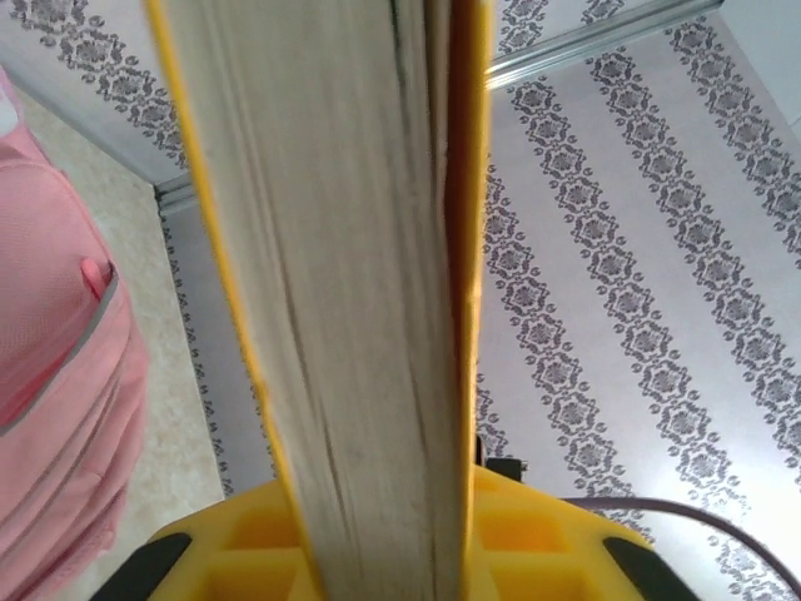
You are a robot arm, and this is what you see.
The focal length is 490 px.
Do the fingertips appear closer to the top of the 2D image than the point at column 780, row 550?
yes
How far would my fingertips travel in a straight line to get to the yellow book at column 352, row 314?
~2.2 in
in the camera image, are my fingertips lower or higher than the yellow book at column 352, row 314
lower
